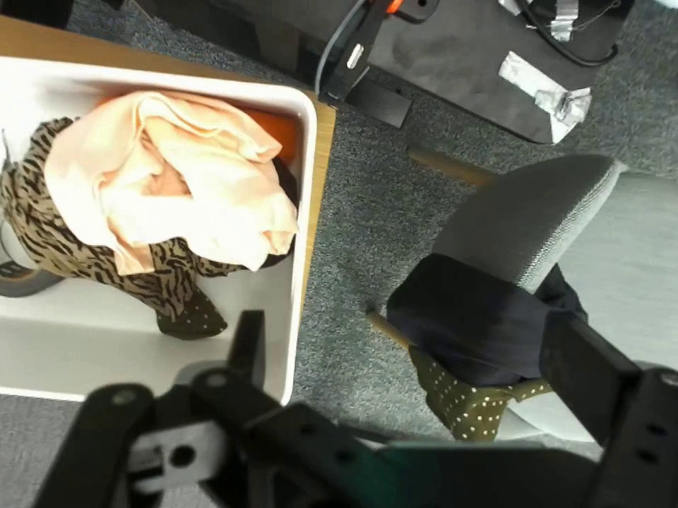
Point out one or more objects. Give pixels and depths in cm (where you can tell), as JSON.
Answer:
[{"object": "peach cloth", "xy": [192, 183], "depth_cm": 44.4}, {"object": "dark cloth", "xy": [468, 317], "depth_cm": 51.2}, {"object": "animal-print cloth", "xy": [66, 240]}]

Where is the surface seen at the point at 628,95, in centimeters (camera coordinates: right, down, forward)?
(70.9, -39.0, 132.1)

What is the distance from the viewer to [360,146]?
127.3 centimetres

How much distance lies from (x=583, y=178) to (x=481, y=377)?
226 millimetres

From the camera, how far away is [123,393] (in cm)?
10.3

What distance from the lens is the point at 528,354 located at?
0.480 metres

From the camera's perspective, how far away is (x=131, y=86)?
49.0 centimetres

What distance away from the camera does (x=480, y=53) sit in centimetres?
44.5

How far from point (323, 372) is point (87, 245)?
3.121ft

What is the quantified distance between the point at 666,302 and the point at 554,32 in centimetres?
60.3

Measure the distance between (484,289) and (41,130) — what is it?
0.493 meters

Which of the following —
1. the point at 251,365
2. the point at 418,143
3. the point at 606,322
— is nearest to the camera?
the point at 251,365

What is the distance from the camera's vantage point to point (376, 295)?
53.13 inches

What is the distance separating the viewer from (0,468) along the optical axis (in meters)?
1.557

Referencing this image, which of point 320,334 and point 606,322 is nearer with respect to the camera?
point 606,322

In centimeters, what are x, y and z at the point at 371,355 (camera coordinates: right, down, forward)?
(8.3, 27.1, 137.8)

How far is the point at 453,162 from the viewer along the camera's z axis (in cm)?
110.7

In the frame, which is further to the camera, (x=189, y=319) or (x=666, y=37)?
(x=666, y=37)
